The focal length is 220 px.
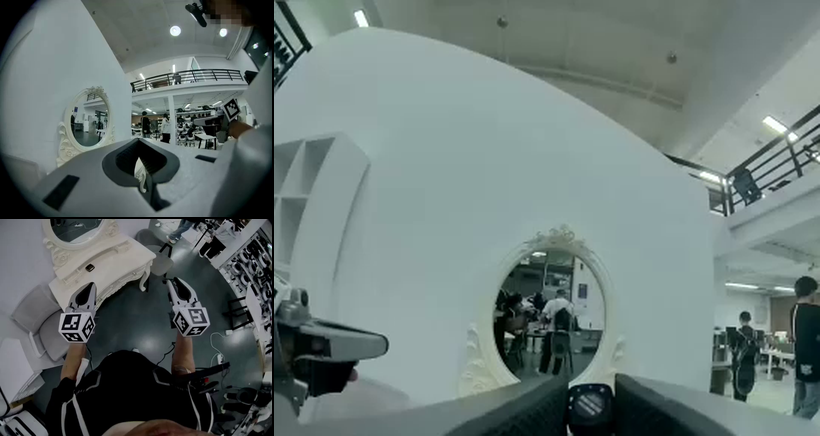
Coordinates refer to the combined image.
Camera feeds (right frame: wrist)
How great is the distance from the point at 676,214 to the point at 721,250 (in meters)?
2.815

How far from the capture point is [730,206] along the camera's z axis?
9.668 feet

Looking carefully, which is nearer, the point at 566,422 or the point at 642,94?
the point at 566,422

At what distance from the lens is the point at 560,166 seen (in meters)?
1.065

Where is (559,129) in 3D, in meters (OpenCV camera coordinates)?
(0.051, -0.454, 1.160)

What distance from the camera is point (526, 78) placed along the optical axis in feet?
4.282

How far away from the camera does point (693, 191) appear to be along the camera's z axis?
113.6 cm

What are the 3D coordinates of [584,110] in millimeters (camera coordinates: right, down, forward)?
(192, -618, 1257)

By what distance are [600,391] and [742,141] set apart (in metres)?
5.942

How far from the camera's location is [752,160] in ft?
8.763

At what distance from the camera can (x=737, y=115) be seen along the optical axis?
11.389ft

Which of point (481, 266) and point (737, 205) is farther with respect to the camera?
point (737, 205)

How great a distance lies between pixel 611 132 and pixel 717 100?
157.42 inches

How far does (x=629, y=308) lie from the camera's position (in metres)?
0.845

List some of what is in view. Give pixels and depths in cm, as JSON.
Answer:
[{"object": "textured cap", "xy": [590, 432], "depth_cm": 7.6}]

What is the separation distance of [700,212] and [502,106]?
1201 mm

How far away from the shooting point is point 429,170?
0.973 m

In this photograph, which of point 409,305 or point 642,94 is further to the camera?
point 642,94
